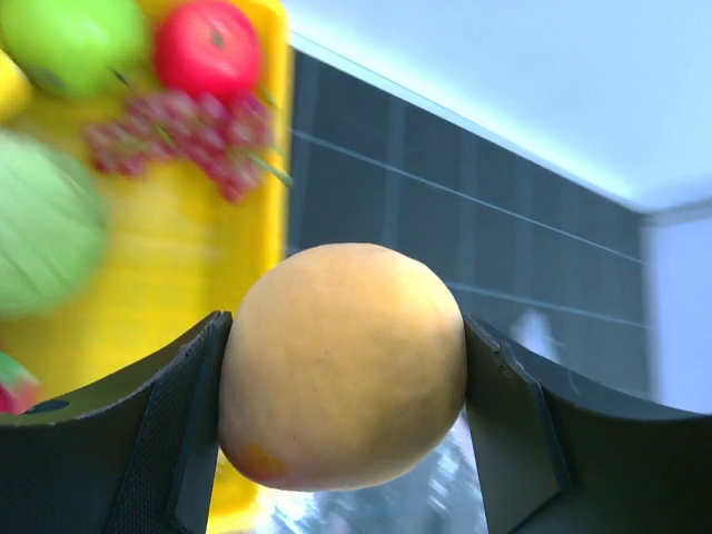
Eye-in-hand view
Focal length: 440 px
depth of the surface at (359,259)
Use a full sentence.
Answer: Measured from the camera, the surface at (359,259) is 12.4 centimeters away.
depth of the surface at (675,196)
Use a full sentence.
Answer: Measured from the camera, the surface at (675,196) is 72.5 centimeters away.
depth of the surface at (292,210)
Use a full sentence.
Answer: Measured from the camera, the surface at (292,210) is 37.8 centimeters away.
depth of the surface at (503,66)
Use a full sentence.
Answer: Measured from the camera, the surface at (503,66) is 43.9 centimeters away.
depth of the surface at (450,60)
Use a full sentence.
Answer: Measured from the camera, the surface at (450,60) is 43.5 centimeters away.
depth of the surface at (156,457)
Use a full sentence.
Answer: Measured from the camera, the surface at (156,457) is 8.5 centimeters away.
